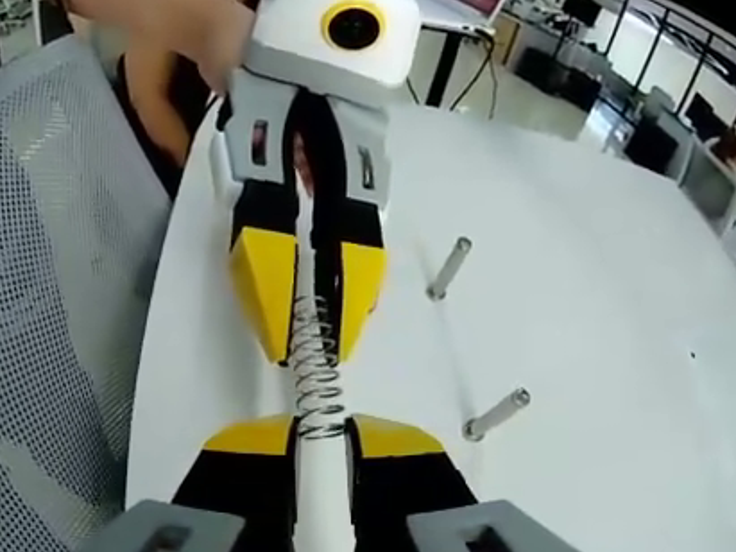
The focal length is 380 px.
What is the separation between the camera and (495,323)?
31.3cm

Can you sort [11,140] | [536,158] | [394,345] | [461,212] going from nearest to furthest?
[11,140], [394,345], [461,212], [536,158]

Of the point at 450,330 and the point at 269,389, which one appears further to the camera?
the point at 450,330

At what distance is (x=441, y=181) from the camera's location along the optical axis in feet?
1.497

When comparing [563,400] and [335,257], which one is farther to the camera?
[563,400]

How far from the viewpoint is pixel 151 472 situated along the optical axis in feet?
0.521

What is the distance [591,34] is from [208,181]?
17.873ft

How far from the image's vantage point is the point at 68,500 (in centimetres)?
13.0

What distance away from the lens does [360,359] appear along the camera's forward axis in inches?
9.93

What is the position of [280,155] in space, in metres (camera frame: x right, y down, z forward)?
(-0.036, -0.051, 0.150)

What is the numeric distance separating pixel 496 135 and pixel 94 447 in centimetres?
73.5

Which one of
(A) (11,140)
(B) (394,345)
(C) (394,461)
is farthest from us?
(B) (394,345)

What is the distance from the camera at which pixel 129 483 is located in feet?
0.492

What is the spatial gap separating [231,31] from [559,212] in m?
0.495

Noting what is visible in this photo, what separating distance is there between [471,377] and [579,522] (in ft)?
0.486

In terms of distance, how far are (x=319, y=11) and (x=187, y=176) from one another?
0.269m

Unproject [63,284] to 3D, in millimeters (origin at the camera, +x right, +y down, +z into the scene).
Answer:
(-178, 6, 171)

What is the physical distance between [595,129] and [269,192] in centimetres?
467.4

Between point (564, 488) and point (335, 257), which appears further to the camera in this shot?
point (564, 488)

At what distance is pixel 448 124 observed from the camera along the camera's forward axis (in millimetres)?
617

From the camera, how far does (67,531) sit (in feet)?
0.388

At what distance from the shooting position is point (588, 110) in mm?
4073

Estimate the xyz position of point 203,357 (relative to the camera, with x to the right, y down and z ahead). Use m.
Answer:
(-0.102, 0.052, 0.218)
